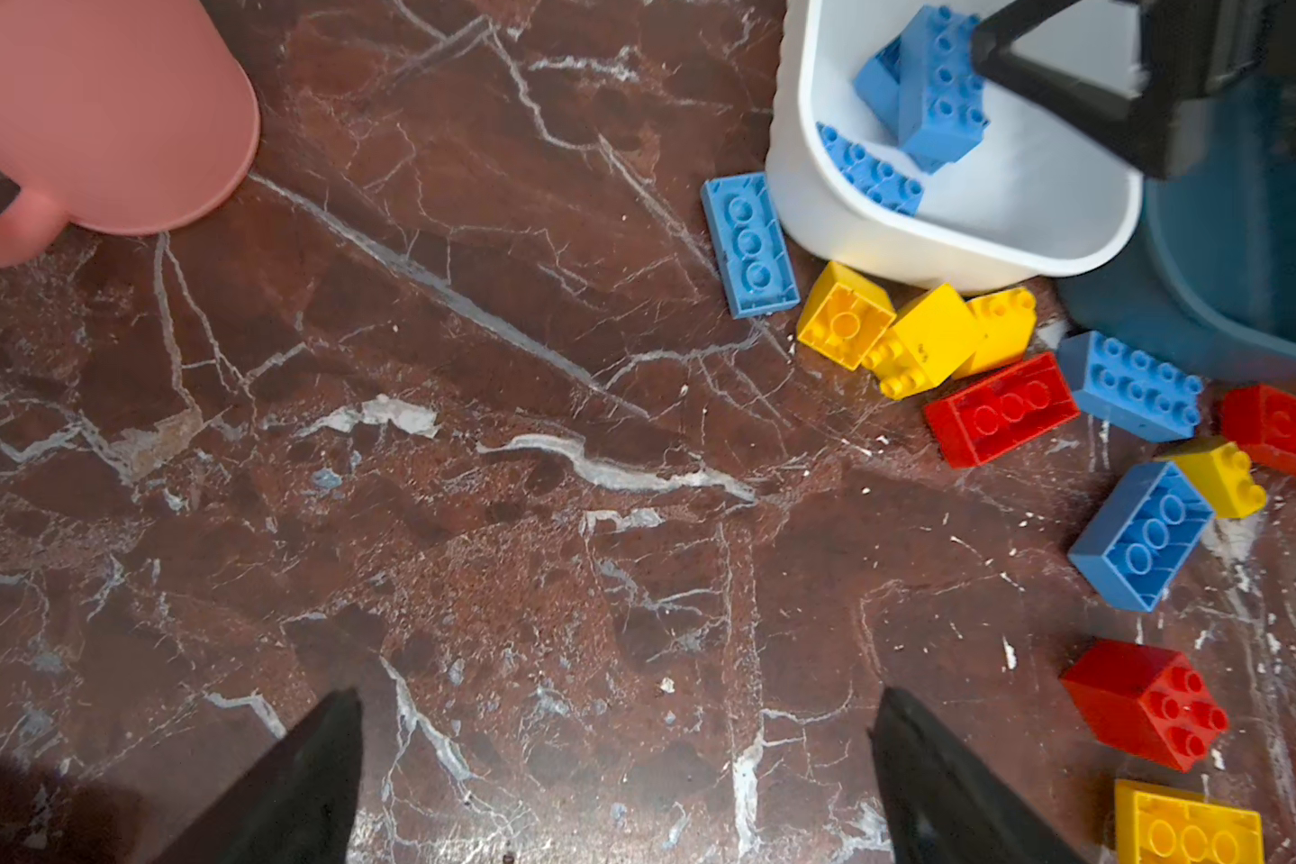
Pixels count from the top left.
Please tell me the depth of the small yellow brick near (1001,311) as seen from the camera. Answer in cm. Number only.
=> 28.5
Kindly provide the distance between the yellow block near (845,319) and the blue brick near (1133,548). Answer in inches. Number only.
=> 6.8
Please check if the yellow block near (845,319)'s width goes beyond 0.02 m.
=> Yes
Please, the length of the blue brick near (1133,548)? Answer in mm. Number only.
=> 73
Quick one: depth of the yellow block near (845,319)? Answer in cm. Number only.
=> 28.3
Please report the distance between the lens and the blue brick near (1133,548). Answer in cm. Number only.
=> 28.8
